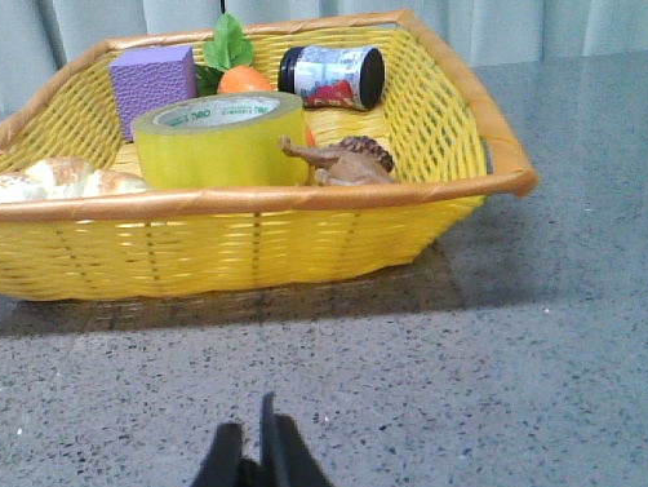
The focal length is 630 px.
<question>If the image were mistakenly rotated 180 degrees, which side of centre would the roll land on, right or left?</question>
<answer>right</answer>
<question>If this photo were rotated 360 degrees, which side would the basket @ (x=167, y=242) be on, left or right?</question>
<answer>left</answer>
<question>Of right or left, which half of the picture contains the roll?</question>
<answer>left</answer>
